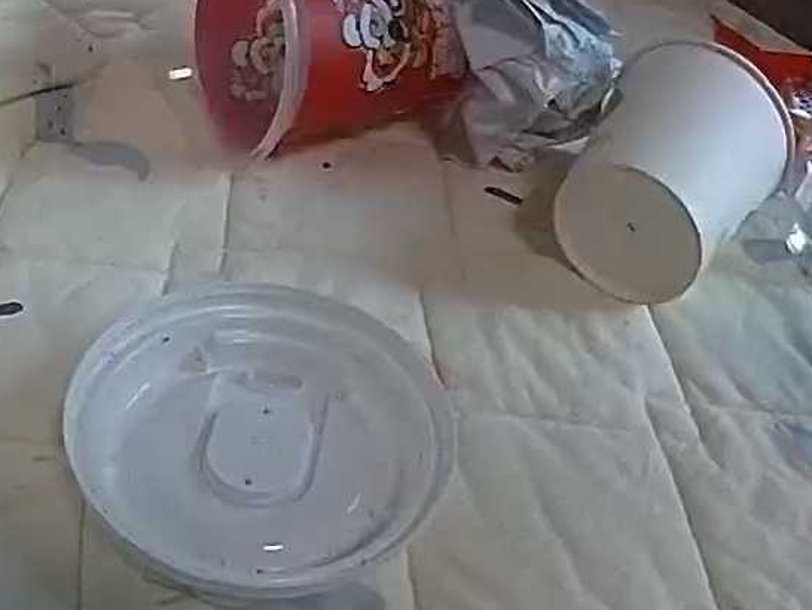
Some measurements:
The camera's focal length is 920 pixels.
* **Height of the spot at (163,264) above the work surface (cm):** 0.0
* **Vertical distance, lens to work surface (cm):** 18.5
